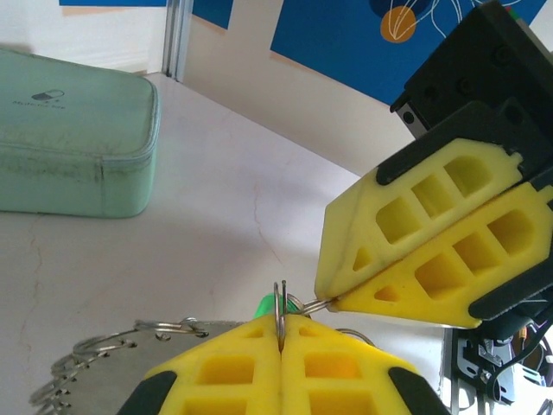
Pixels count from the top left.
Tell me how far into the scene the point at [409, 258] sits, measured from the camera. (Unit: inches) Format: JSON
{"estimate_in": 3.7}
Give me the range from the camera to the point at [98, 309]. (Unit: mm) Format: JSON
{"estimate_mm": 320}
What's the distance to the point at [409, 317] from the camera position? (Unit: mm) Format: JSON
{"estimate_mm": 93}
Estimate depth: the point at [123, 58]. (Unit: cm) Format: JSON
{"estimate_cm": 71.1}
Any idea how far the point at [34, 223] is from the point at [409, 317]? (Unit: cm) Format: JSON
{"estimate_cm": 41.0}
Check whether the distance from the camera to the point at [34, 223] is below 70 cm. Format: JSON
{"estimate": true}
